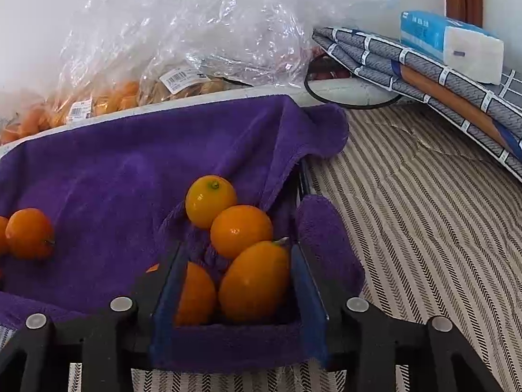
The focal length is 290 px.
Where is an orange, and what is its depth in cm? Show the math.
Location: (210, 194)
Opposite edges: (188, 217), (228, 181)
Size in pixels = sqrt((228 - 188)**2 + (217 - 181)**2) = 54 px
Real size ~ 3.4 cm
Depth = focal length * real size / size in pixels = 290 * 3.4 / 54 = 18.3 cm
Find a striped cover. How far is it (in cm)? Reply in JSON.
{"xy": [448, 235], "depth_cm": 15.1}
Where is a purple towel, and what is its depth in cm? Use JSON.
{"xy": [110, 183], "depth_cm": 25.0}
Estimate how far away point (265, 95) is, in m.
0.258
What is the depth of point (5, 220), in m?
0.204
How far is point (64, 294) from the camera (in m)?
0.162
